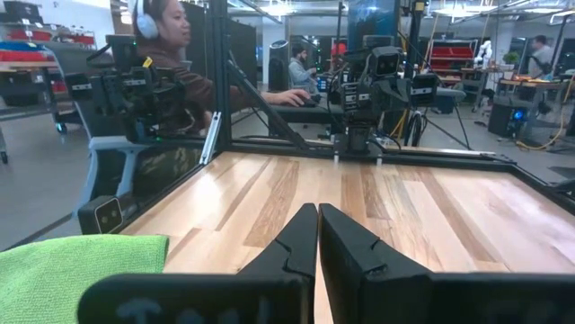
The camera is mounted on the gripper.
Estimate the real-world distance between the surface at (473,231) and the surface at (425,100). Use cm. I'd say 26.5 cm.
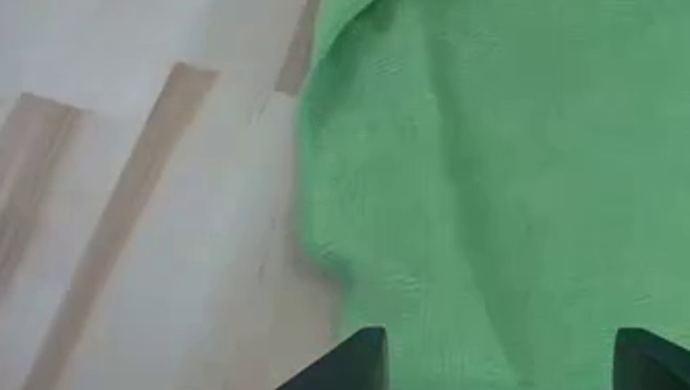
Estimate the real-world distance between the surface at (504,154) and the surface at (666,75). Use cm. I'd say 6.6 cm.
